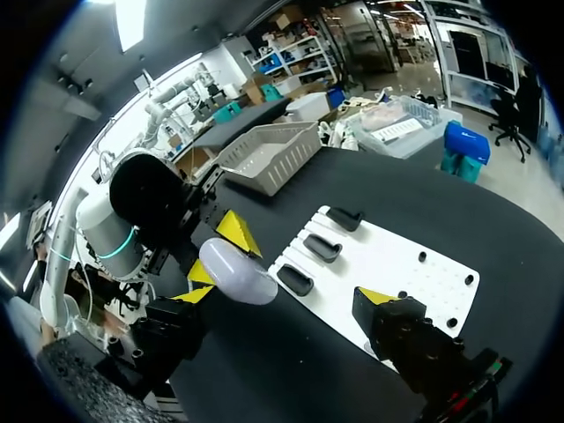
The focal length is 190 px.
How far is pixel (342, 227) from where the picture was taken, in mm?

about 292 mm

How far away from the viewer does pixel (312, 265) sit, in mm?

about 275 mm

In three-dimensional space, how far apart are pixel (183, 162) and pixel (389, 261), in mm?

about 3186 mm

